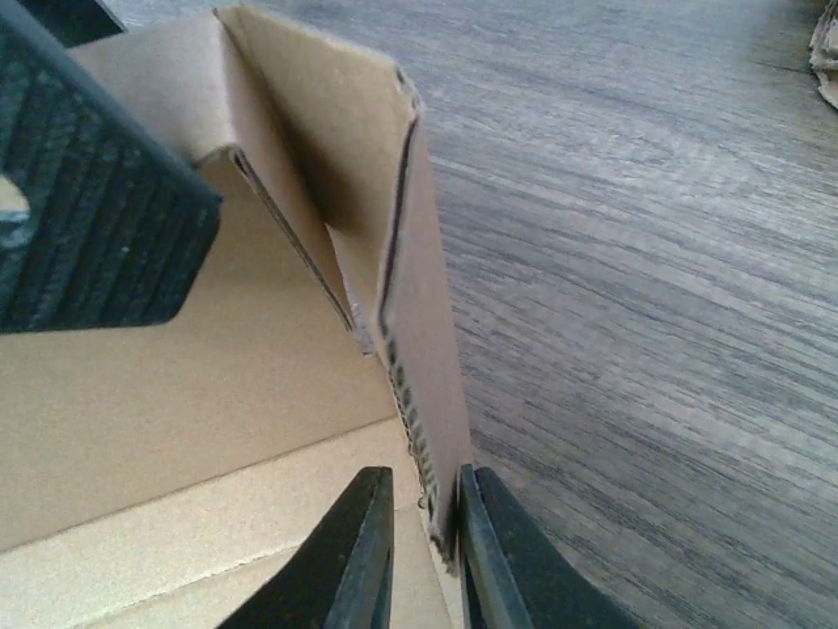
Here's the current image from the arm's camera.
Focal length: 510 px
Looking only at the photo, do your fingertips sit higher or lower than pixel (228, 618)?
higher
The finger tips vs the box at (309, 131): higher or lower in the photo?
lower
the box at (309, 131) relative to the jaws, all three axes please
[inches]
0.7 inches left, 2.5 inches up and 0.4 inches forward
